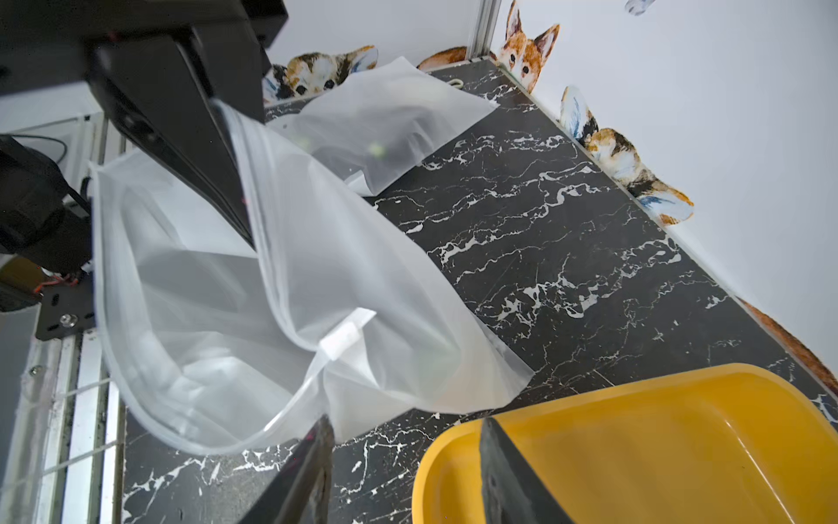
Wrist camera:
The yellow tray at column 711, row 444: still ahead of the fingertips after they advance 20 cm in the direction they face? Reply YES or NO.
NO
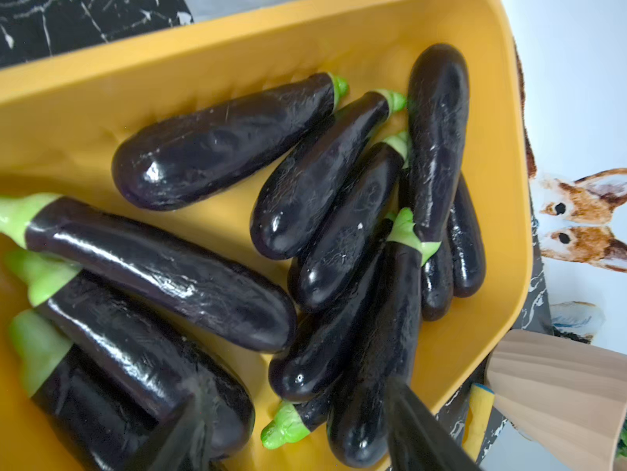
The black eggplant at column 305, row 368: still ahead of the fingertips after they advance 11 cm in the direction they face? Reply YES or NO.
NO
